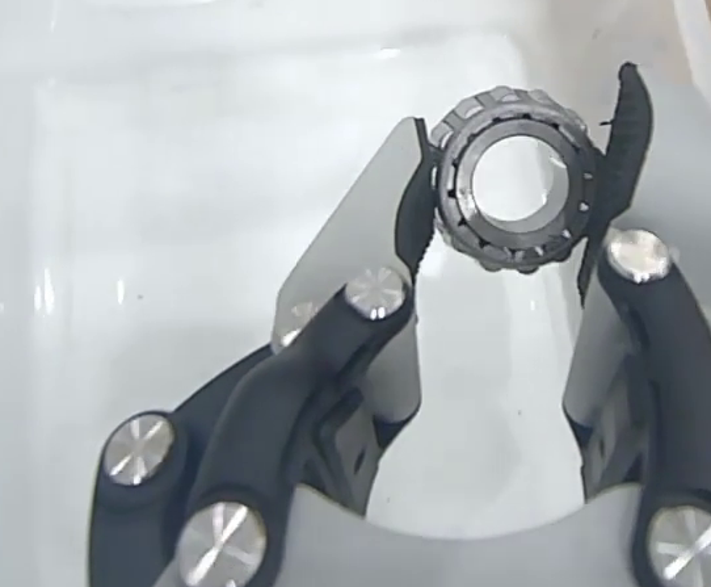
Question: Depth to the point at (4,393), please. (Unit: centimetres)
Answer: 21.7 cm

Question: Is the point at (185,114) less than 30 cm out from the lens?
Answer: yes

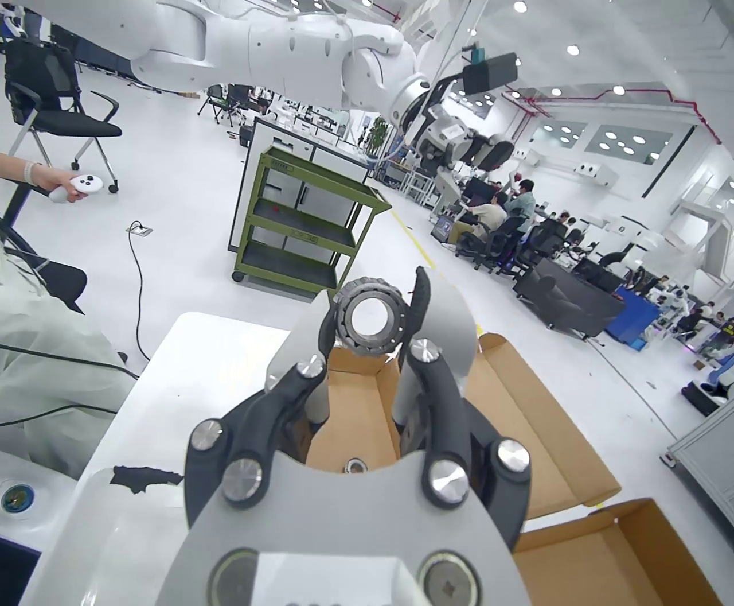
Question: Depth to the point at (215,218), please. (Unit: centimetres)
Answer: 210.7 cm

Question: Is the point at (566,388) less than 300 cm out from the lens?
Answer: yes

